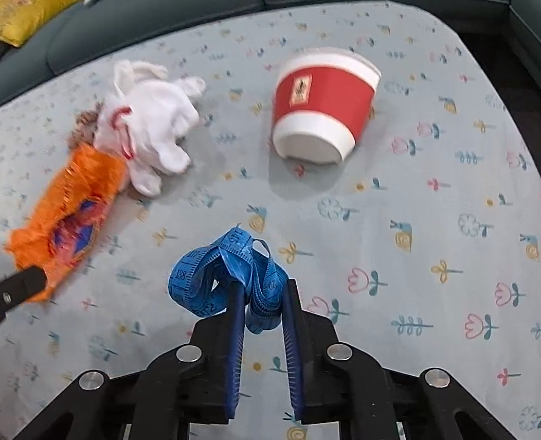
### So which is further, point (268, 175) or point (390, 276)? Tell me briefly.
Probably point (268, 175).

### Give me the depth of point (501, 112). Tell me briefly.
Roughly 8.6 inches.

### Depth estimate for point (20, 403), please. Tell me briefly.
7.0 inches or so.

### Give me the range from the camera to point (354, 123). Tell me briefly.
Around 8.5 inches.

### Estimate how far from the lens point (443, 287) is. Answer in a sentence.
I'd say 6.7 inches.

### From this vantage point, how far off is point (370, 66)? Tell me briefly.
Roughly 8.8 inches from the viewpoint.

